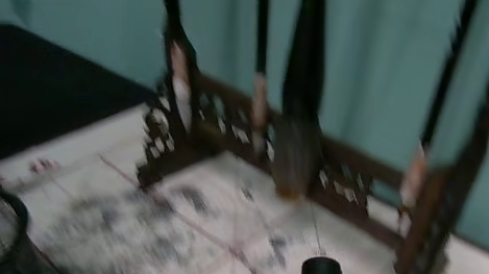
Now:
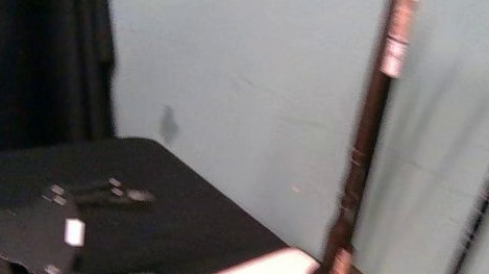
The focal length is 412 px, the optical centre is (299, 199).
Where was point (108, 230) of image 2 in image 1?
out of view
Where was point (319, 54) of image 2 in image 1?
out of view
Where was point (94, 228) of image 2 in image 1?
out of view
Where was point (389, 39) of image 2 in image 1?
out of view
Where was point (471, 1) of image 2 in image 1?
out of view
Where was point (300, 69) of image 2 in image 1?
out of view
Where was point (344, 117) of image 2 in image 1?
out of view
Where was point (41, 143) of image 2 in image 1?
out of view
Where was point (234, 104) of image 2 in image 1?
out of view
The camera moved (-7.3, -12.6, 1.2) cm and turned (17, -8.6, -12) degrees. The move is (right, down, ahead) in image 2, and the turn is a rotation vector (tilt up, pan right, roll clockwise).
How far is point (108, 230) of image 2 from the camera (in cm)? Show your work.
In image 1: out of view, so can't triangulate
Estimated depth ≈ 52.4 cm
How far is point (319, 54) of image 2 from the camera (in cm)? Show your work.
In image 1: out of view, so can't triangulate
Estimated depth ≈ 45.7 cm
